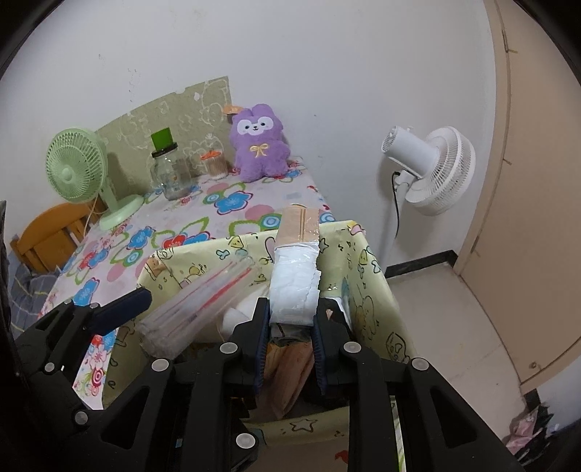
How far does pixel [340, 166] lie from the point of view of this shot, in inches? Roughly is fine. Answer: Approx. 27 inches
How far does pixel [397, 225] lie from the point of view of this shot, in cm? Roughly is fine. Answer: Approx. 66 centimetres
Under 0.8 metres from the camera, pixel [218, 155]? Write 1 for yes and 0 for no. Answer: 1
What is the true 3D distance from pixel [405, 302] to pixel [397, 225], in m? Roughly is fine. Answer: Approx. 0.54 metres
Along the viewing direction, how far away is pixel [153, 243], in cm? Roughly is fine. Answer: Approx. 38 centimetres
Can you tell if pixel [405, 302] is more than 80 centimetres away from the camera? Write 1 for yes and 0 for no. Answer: 1
